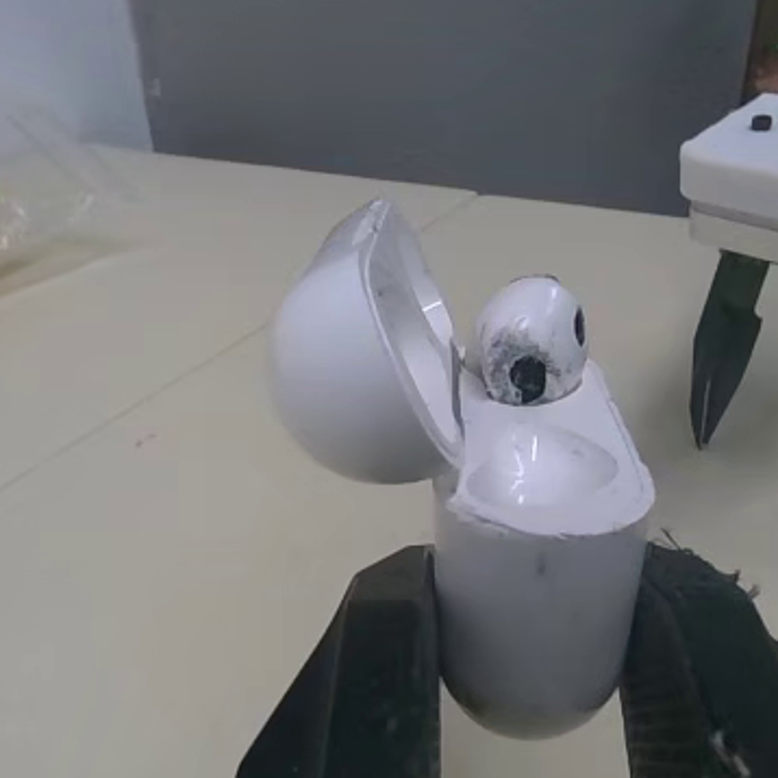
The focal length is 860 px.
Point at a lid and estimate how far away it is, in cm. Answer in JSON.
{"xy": [366, 364], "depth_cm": 7.1}
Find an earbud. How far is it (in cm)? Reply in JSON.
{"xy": [531, 327], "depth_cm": 8.3}
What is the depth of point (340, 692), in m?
0.068
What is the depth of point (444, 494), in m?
0.078
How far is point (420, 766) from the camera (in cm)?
6.2
